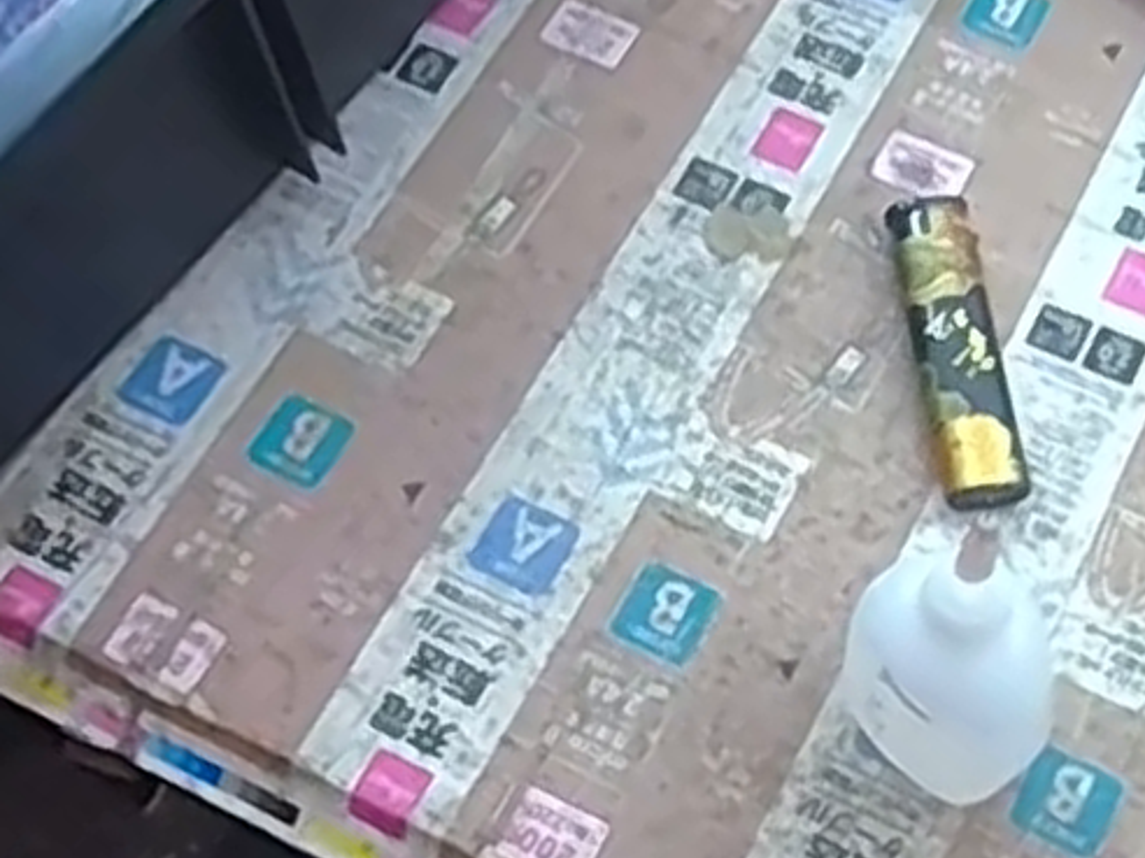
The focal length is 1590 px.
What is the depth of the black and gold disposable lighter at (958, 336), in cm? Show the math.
Opposite edges: (920, 197), (990, 511)
Physical size ~ 7.5 cm
Apparent size = sqrt((990 - 920)**2 + (511 - 197)**2) = 322 px
Distance from the camera = focal length * physical size / apparent size = 1590 * 7.5 / 322 = 37.0 cm
